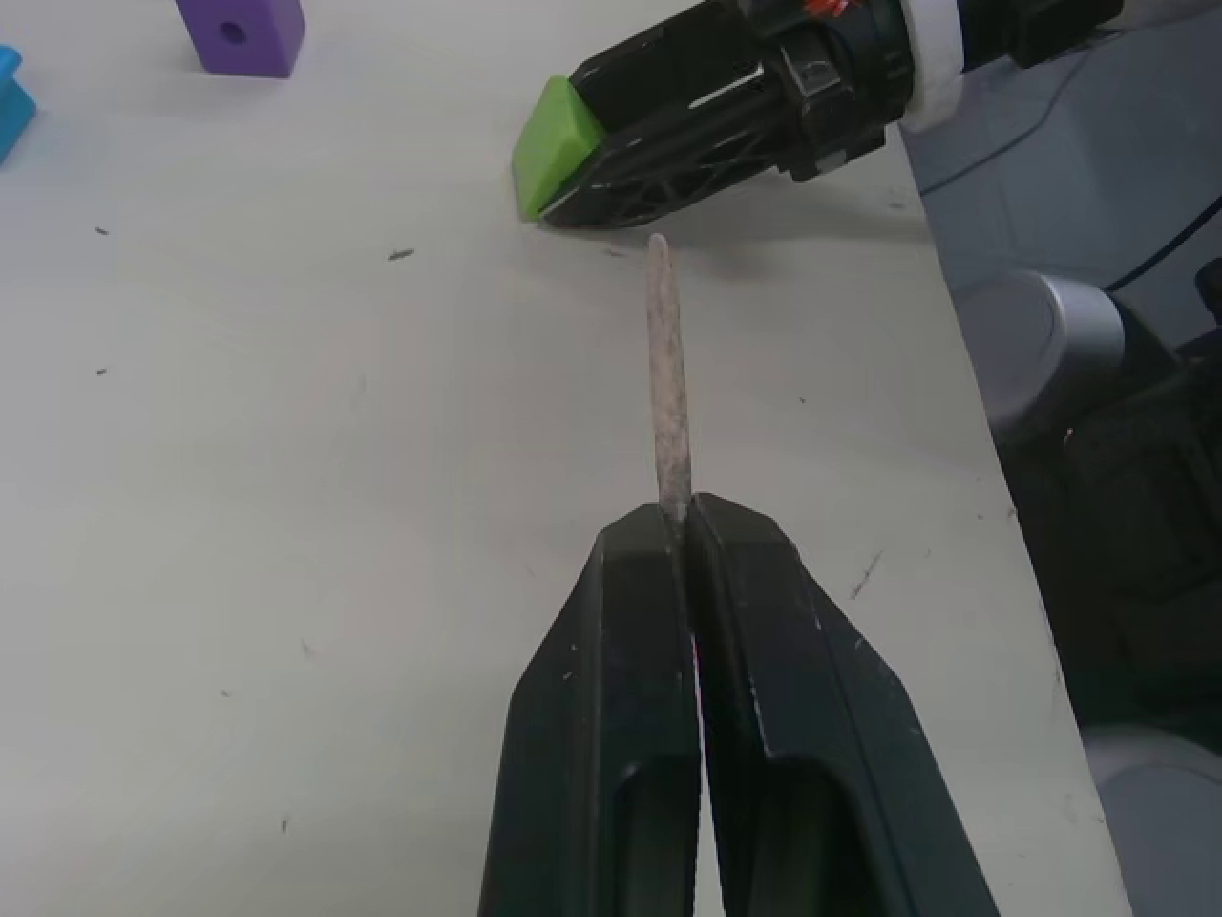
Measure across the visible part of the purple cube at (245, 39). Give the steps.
Physical span ≈ 3.3 cm
Opposite edges: (193, 39), (302, 39)
Span in the image = 302 − 193 = 109 px
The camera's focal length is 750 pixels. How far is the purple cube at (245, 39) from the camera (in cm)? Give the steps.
Depth = focal length × physical span ÷ span in the image = 750 × 3.3 ÷ 109 = 22.7 cm
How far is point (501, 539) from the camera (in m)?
0.176
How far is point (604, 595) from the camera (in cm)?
7.1
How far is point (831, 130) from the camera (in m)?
0.198
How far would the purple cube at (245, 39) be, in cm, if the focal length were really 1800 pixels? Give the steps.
Depth = focal length × physical span ÷ span in the image = 1800 × 3.3 ÷ 109 = 54.5 cm
